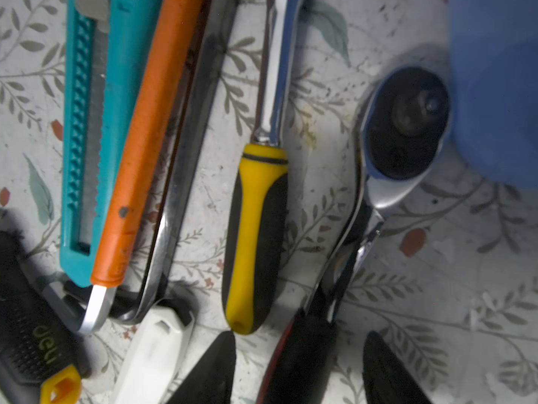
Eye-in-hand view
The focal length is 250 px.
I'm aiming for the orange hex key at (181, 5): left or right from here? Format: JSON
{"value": "left"}

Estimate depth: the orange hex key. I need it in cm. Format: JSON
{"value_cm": 8.4}

